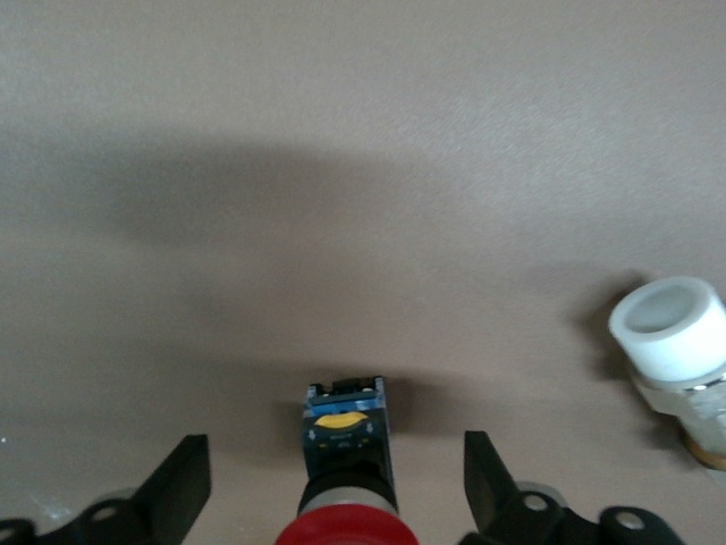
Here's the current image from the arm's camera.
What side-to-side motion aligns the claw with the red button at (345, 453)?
0.4 centimeters right.

